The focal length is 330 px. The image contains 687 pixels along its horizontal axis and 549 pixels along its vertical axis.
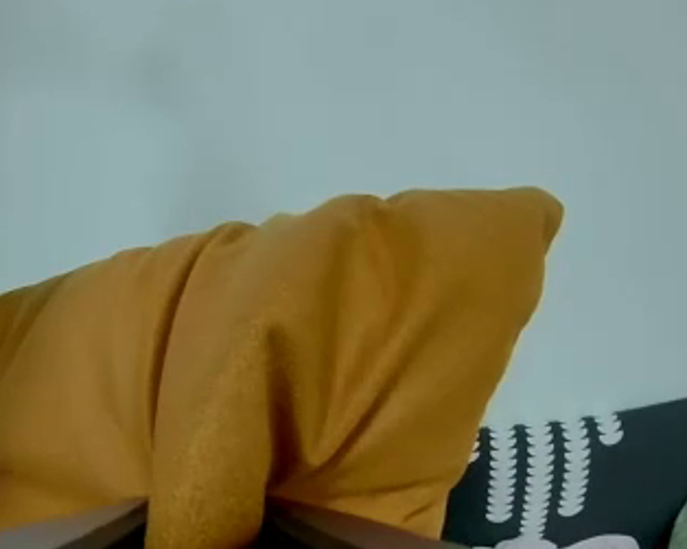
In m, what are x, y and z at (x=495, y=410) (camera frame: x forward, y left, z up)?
(0.714, -0.349, -0.279)

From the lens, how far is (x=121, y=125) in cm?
67.8

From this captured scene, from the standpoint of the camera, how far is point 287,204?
682 millimetres

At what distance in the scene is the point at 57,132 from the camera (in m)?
0.697

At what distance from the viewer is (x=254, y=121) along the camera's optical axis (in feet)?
2.125

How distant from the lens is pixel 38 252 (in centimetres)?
77.6

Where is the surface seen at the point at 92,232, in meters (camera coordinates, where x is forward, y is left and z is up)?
(0.740, 0.666, 0.145)

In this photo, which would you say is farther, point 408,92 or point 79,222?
point 79,222

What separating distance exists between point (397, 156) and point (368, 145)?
0.054 metres

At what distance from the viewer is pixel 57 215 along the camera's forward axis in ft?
2.443

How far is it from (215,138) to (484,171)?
0.521m

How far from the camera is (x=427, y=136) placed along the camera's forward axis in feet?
2.014

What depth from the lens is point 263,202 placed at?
686mm

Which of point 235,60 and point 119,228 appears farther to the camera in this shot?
point 119,228

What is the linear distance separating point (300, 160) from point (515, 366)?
0.593m

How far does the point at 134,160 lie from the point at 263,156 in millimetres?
337

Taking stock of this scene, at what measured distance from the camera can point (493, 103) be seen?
0.581m

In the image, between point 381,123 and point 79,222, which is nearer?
point 381,123

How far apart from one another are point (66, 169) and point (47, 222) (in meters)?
0.193

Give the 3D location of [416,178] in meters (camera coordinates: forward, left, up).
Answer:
(0.635, -0.136, 0.173)

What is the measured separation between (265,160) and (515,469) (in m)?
0.835
